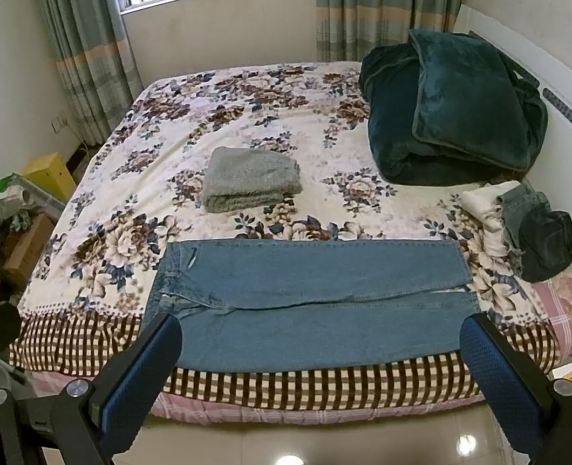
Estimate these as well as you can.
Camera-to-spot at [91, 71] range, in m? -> 1.93
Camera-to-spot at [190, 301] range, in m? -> 0.91
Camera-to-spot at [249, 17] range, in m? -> 1.81
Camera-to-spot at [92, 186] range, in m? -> 1.35
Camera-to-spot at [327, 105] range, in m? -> 1.56
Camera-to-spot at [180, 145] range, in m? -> 1.45
